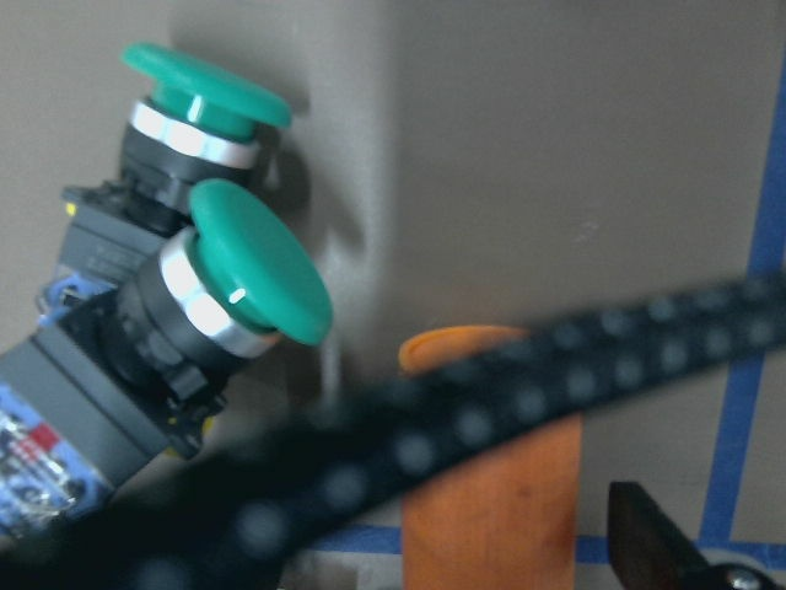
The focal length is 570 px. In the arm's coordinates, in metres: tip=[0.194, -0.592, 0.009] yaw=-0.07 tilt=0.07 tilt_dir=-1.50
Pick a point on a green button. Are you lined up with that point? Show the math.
Green button: pixel (254, 267)
Where the gripper would land: (440, 501)
Gap right in the picture ≈ -0.037 m
Gap up in the picture ≈ 0.074 m
Picture right, in the arm's axes = (cos(yaw), sin(yaw)) = (cos(-0.07), sin(-0.07)) = (0.998, -0.070)
Picture up, in the arm's axes = (-sin(yaw), cos(yaw)) = (0.070, 0.998)
Move = gap right × picture right + gap up × picture up = -0.037 × (0.998, -0.070) + 0.074 × (0.070, 0.998) = (-0.032, 0.076) m
New position = tip + move = (0.194, -0.592) + (-0.032, 0.076) = (0.162, -0.516) m
Length of the move = √((-0.032)² + 0.076²) = 0.082 m
Lined up (within 0.02 m)? 0.082 ≥ 0.02, so no
